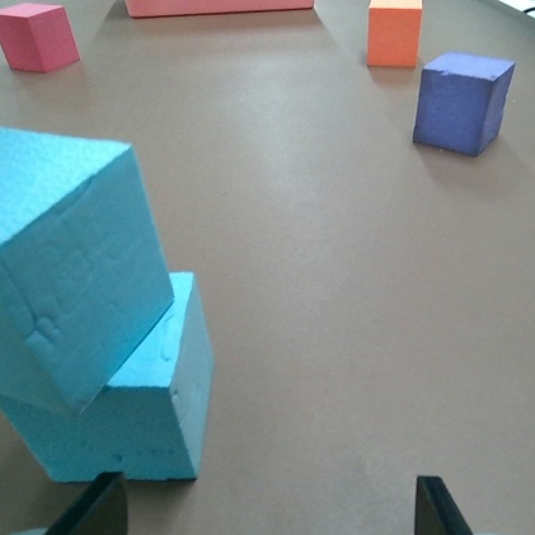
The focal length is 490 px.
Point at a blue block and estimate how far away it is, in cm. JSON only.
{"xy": [32, 267], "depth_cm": 12.3}
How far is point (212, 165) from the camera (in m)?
0.410
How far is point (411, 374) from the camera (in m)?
0.241
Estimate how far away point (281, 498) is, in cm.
19.4
